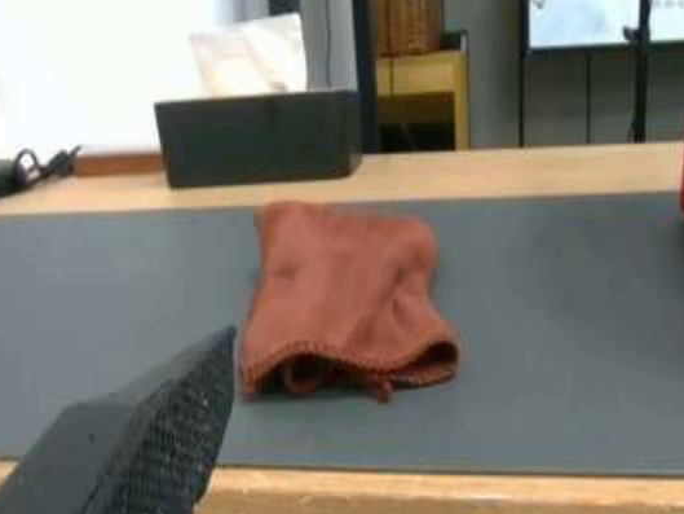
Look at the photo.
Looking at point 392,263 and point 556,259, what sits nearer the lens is point 392,263.
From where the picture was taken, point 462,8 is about 2.62 meters away.
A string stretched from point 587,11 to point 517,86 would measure 0.42 meters.
